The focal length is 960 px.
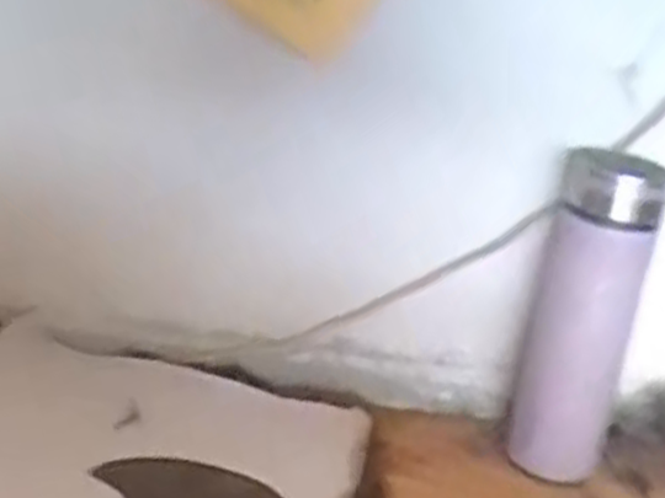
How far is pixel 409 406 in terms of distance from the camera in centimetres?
74.0

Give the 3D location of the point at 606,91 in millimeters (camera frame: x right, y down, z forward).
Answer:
(196, -113, 684)

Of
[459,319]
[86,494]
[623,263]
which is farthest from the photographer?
[459,319]

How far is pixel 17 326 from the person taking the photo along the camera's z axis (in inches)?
26.57

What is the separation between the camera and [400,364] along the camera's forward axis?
0.726 m

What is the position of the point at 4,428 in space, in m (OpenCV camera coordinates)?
(-0.206, 0.113, 0.603)

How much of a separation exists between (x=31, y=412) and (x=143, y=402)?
0.072 meters

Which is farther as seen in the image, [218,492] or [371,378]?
[371,378]

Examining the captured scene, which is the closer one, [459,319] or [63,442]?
[63,442]

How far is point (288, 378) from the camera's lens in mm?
729

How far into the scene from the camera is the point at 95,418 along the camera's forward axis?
24.40 inches

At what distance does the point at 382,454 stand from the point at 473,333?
12.4 centimetres

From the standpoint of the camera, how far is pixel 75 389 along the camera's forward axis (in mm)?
643

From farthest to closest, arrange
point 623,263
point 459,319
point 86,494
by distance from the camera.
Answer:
point 459,319 > point 623,263 > point 86,494

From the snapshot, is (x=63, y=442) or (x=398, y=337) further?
(x=398, y=337)

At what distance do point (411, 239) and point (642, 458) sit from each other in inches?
9.52

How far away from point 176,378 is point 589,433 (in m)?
0.292

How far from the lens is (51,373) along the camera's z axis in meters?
0.655

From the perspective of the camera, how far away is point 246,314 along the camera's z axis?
838 millimetres

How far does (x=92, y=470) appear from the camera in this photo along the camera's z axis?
586mm

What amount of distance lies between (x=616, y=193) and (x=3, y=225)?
42.8 cm

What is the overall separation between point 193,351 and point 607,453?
320 millimetres

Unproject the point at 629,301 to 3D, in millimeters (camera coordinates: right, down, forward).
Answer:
(201, 36, 645)
